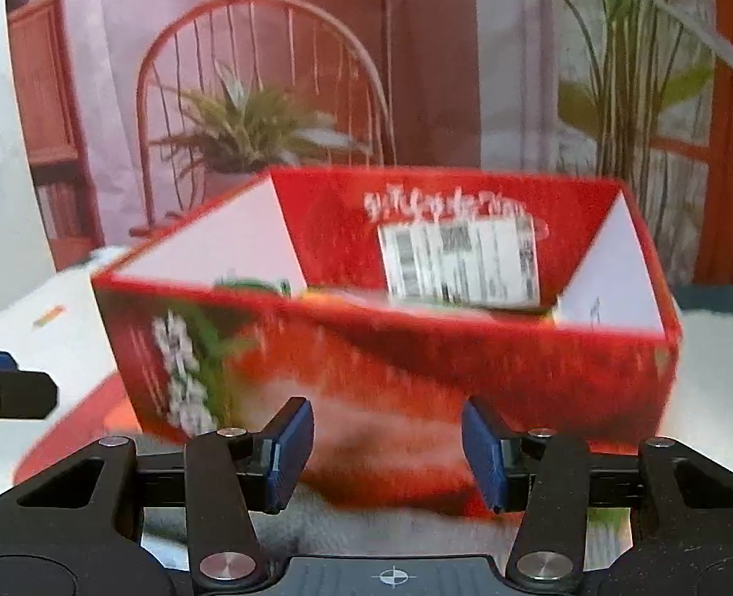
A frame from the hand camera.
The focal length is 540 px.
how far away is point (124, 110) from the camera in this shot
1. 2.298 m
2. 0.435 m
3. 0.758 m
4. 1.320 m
3
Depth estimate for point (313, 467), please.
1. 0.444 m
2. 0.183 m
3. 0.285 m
3
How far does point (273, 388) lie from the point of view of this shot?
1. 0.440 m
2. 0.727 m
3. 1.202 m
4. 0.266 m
4
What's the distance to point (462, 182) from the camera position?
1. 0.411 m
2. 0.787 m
1
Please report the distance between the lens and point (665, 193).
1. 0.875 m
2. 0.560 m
2
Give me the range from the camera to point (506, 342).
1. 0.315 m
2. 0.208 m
2
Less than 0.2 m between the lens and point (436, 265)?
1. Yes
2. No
2
